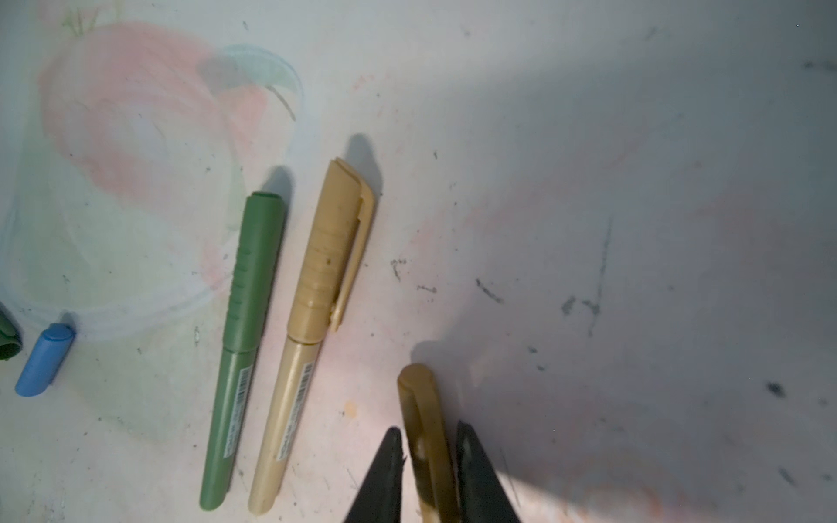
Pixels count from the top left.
In the wrist camera image, does the gripper need to move up or down to point straight at the tan pen at [347, 198]? Format: JSON -> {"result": "up"}
The green pen at [263, 222], left of the hand or right of it? Format: JSON -> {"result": "left"}
So is the tan pen at [347, 198] left of the fingers, or right of them? Format: JSON -> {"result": "left"}
How far forward, along the gripper's axis, is the green pen at [263, 222] from the tips of the jaws, in centimetres? Format: JSON -> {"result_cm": 4.1}
Need depth of the tan pen at [347, 198] from the camera. Measure in centimetres. Format: JSON -> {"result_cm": 9.3}
In the wrist camera's image, what's the vertical gap between the green pen at [263, 222] and the gripper's pointing direction, in centimetres? Format: JSON Use signs: + is up. -> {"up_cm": 5.6}
